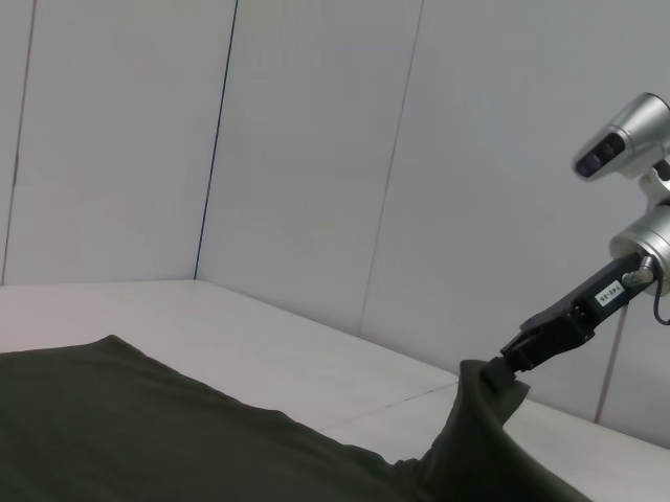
Q1. What's the distance to point (x=187, y=204) from the camera position?
[a] 45.8 inches [b] 21.6 inches [c] 10.2 inches [d] 96.7 inches
A1. a

Q2. Range to point (x=401, y=329)?
[a] 38.5 inches [b] 57.4 inches [c] 25.9 inches [d] 85.5 inches
A2. a

Q3. From this vantage point, how far off is point (x=139, y=94)?
[a] 27.6 inches [b] 60.2 inches [c] 40.7 inches [d] 18.7 inches
A3. c

Q4. How far back from the lens is point (x=114, y=41)?
[a] 19.2 inches [b] 38.6 inches
A4. b

Q5. Work out how far point (x=376, y=152) is from the camera's viewpoint.
[a] 7.2 inches [b] 39.5 inches [c] 22.4 inches [d] 12.7 inches
A5. b

Q6. At what distance from the camera does point (x=52, y=202) appear?
[a] 71.2 inches [b] 37.6 inches
A6. b

Q7. What is the depth value of point (x=154, y=221)?
[a] 91.7 inches [b] 43.7 inches
A7. b

